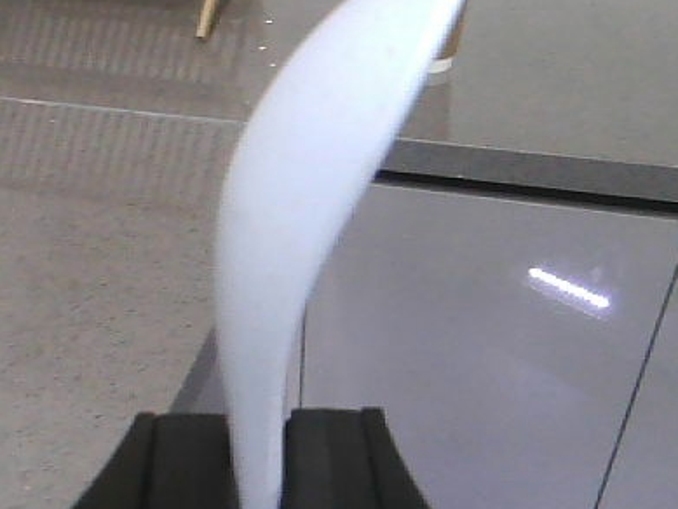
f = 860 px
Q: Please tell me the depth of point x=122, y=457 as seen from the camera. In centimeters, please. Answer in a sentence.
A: From the viewpoint of this photo, point x=122, y=457 is 10.2 cm away.
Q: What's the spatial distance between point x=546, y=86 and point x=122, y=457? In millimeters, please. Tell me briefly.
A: Straight-line distance, point x=546, y=86 to point x=122, y=457: 998 mm.
